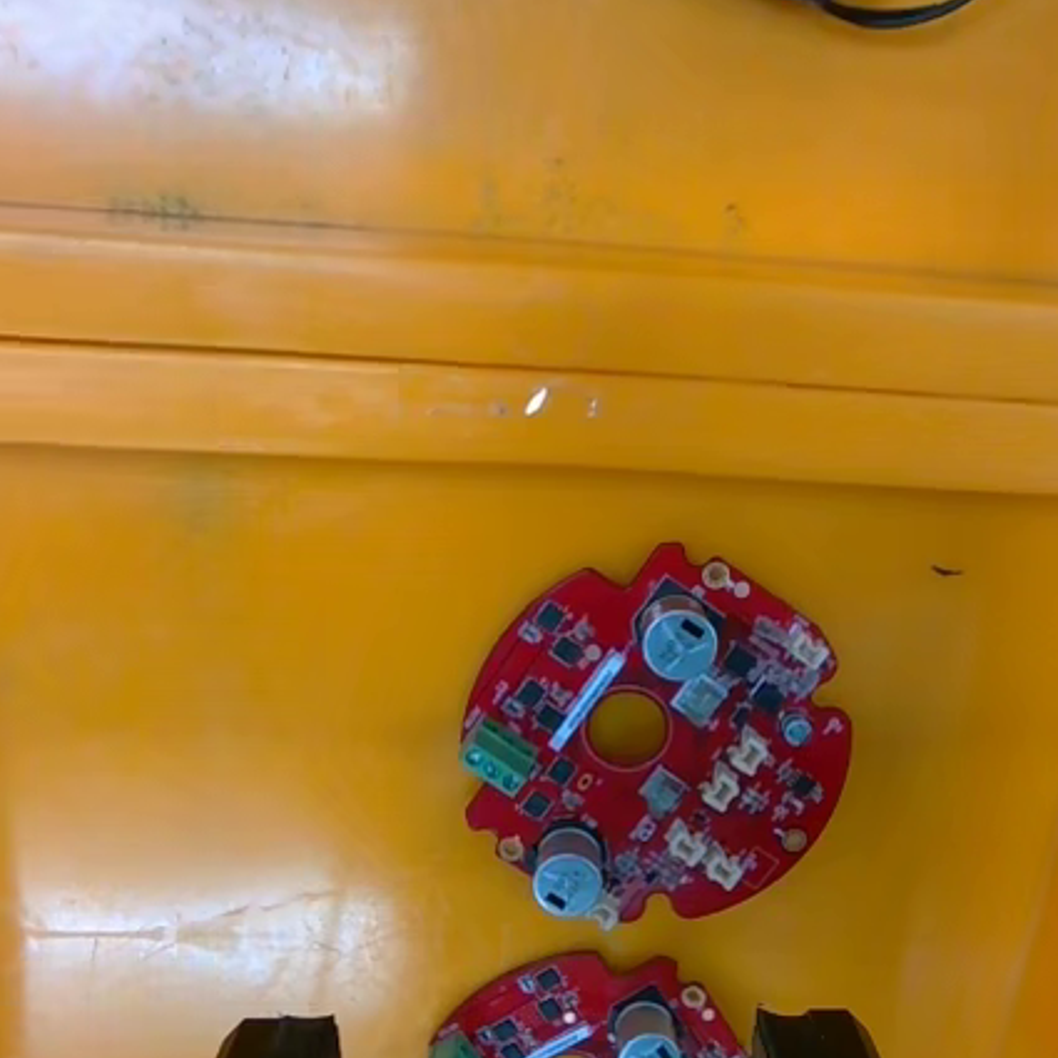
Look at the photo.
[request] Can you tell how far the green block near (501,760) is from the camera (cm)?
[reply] 22.1 cm.
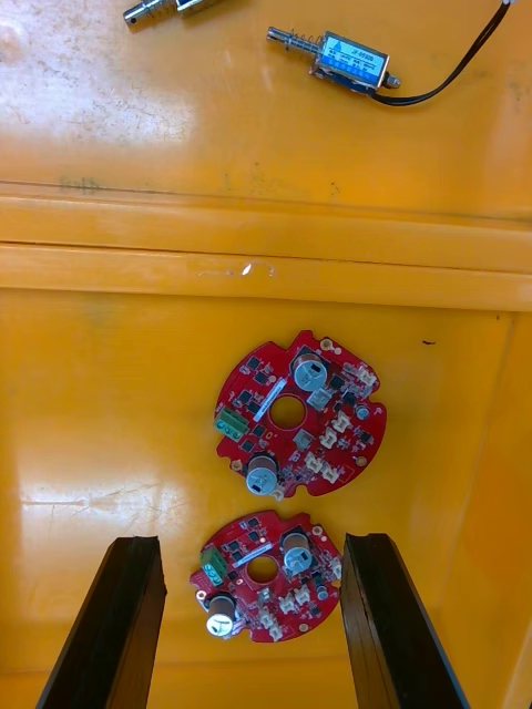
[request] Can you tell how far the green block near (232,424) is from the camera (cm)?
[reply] 22.6 cm.
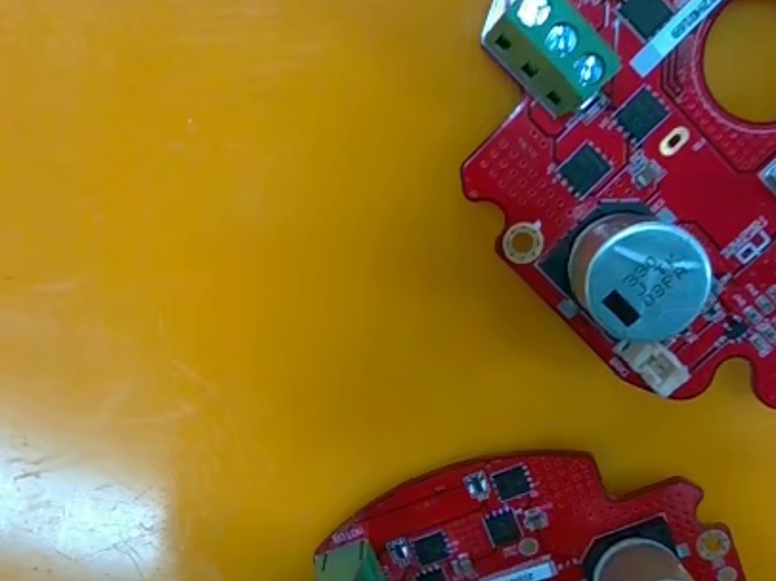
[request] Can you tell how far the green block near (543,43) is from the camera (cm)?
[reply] 9.2 cm.
